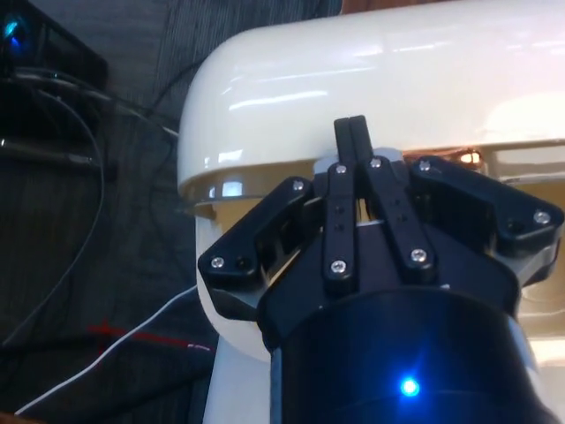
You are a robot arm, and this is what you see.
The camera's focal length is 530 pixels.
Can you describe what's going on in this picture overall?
A black robot gripper with a glowing blue light reaches over a glossy cream-coloured container with a rounded lid. Dark flooring with several loose cables is visible to the left, along with a black device in the upper corner.
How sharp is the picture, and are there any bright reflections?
Slightly soft, with bright glare on glossy surfaces
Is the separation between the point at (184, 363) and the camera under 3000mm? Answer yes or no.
yes
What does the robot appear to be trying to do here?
It seems to be opening or closing the lid of a cream-coloured container.
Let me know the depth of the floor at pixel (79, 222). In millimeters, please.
1476mm
